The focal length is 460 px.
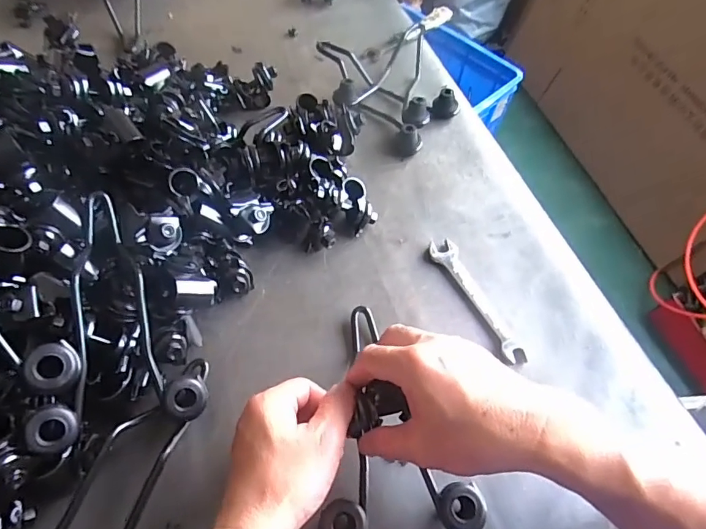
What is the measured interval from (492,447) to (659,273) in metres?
1.453

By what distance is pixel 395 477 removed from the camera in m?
0.358

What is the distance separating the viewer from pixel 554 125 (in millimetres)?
1748

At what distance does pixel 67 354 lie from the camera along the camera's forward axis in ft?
1.048

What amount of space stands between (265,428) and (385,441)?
79 millimetres

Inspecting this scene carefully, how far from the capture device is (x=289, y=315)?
17.18 inches

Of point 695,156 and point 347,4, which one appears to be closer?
point 347,4

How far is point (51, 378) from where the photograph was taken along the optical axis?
1.019 ft

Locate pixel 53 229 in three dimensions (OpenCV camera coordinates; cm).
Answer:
(-23.9, -2.8, 36.9)

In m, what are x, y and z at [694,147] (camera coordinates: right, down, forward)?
(0.955, -0.329, 1.298)

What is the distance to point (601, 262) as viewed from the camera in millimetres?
1368

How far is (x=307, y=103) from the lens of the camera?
0.555 m

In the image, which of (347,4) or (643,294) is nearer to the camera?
(347,4)

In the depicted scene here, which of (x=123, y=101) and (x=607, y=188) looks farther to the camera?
(x=607, y=188)

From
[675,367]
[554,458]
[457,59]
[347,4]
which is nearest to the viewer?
[554,458]

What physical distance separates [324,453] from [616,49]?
1660mm

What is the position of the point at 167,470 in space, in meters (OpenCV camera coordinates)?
(-0.144, 0.159, 0.358)

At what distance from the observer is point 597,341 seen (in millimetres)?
436

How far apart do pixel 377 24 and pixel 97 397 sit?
2.177ft

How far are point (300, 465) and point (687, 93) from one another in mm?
1523

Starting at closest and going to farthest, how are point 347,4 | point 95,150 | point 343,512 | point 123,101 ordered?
point 343,512, point 95,150, point 123,101, point 347,4

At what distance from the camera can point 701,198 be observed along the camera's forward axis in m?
1.290

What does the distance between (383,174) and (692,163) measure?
1.215 metres
